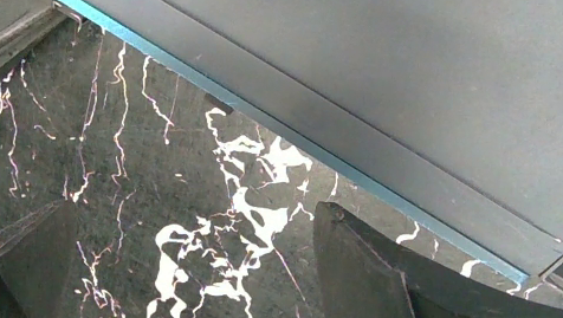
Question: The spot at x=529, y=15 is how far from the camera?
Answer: about 5.8 inches

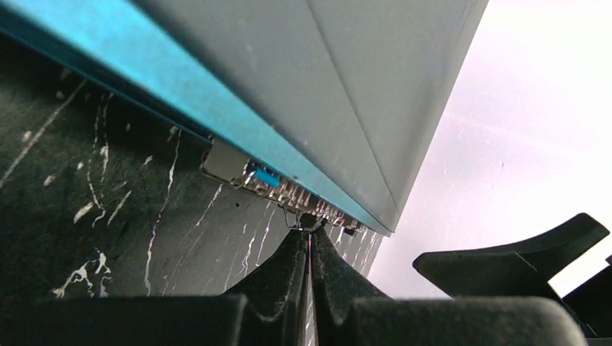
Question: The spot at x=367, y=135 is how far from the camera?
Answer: about 4.3 inches

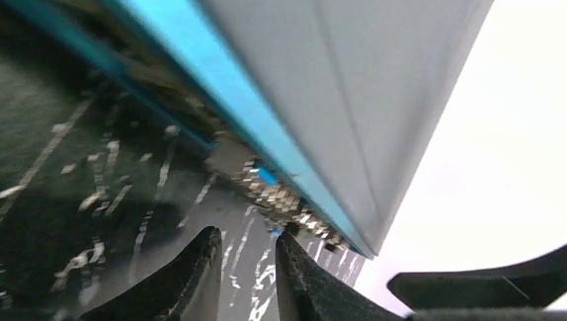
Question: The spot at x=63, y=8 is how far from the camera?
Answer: about 2.4 inches

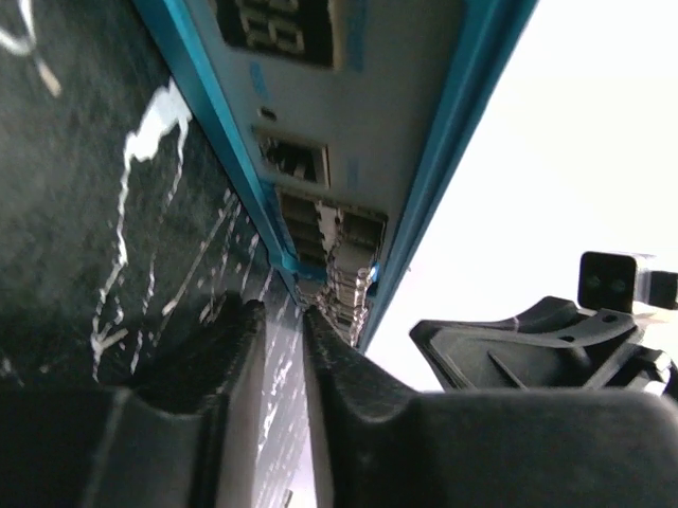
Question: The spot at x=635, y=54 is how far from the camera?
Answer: about 22.2 inches

